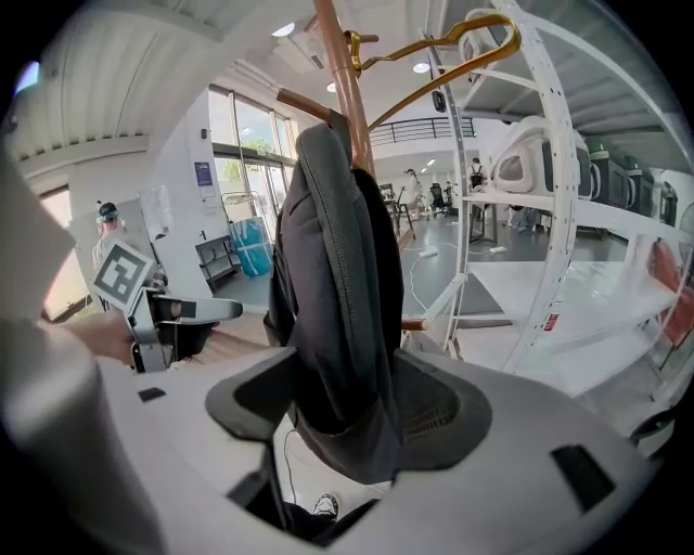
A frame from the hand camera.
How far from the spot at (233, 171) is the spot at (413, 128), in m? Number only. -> 5.487
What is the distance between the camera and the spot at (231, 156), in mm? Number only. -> 2712
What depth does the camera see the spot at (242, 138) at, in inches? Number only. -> 112.0
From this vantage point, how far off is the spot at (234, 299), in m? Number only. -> 1.768
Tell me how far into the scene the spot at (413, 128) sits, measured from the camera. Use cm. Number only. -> 413.0
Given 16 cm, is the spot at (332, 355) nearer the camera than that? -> Yes.
